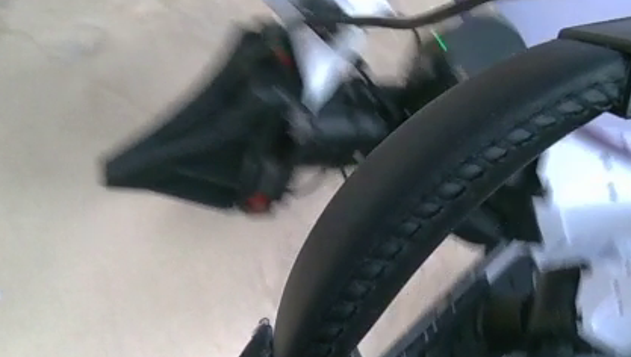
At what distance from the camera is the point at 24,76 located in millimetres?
481

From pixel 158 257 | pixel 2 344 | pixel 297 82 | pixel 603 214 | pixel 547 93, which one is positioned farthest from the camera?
pixel 158 257

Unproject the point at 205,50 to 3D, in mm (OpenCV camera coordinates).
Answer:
(-92, -107, 564)

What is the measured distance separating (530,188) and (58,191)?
1.068 ft

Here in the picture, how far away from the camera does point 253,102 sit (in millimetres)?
344

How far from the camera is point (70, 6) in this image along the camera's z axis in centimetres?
51.0

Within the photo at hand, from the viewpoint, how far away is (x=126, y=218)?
497 mm

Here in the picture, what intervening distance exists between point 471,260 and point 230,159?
1.282ft

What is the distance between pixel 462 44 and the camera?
13.28 inches

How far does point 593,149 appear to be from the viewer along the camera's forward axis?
0.390 meters

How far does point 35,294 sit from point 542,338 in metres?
0.418

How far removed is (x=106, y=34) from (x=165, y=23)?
5.1 centimetres

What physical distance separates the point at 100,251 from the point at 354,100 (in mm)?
234

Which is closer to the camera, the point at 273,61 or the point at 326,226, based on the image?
the point at 326,226

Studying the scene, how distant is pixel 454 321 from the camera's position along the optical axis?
2.094 feet

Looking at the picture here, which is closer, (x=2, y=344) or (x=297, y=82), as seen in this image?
(x=297, y=82)

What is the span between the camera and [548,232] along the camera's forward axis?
1.307 feet

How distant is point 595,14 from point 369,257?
758 mm

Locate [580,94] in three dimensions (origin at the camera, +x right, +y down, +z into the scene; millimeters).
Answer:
(37, -12, 89)

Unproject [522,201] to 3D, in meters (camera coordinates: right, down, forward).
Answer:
(0.126, 0.014, 0.387)

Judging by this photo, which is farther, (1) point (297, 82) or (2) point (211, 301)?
(2) point (211, 301)

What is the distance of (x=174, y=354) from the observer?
0.493 meters

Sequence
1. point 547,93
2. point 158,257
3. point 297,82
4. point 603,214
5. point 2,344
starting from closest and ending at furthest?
point 547,93 < point 297,82 < point 603,214 < point 2,344 < point 158,257
